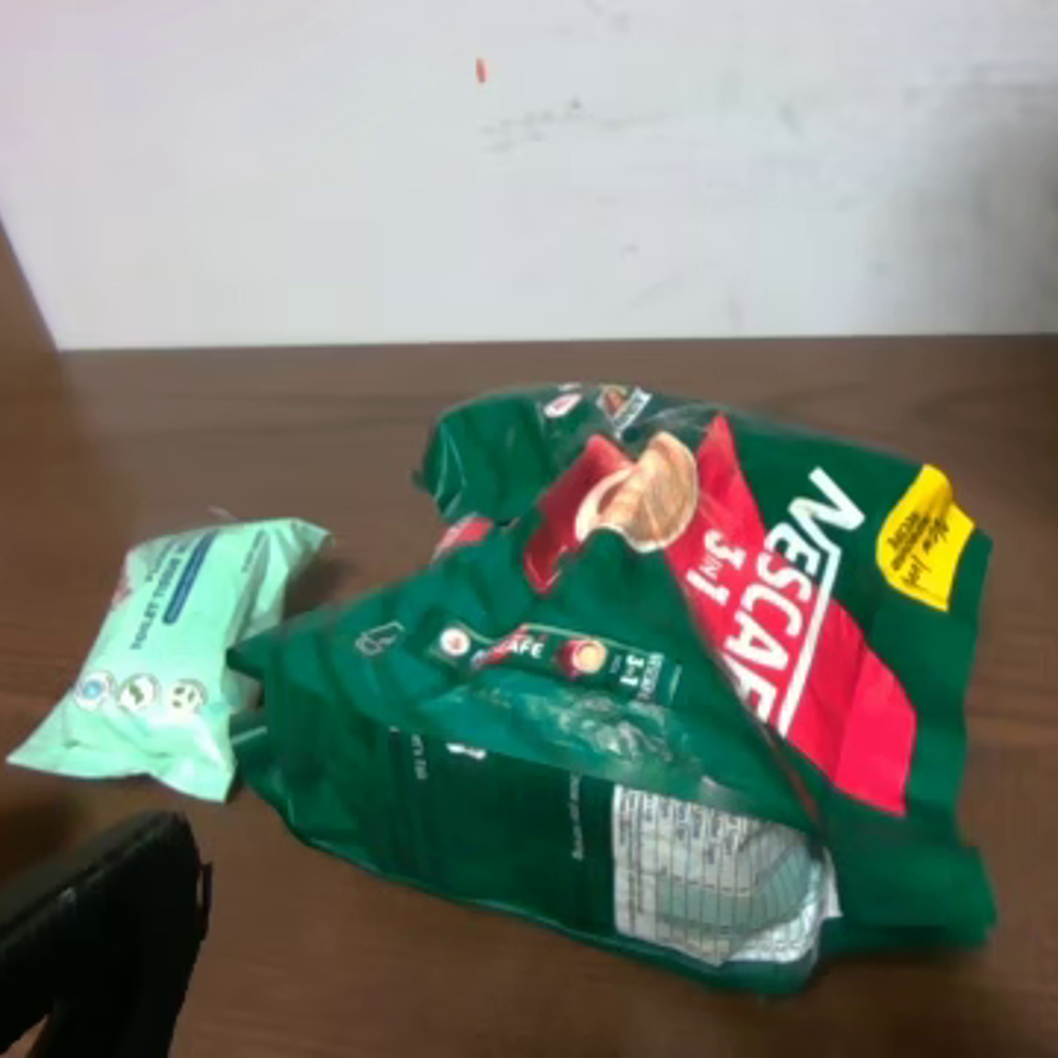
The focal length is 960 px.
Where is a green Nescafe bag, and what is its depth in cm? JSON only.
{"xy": [615, 733], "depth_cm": 23.3}
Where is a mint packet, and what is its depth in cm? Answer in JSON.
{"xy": [139, 721], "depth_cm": 32.6}
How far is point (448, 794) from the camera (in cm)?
24.9
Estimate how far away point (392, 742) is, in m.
0.247
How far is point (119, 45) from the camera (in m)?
0.562
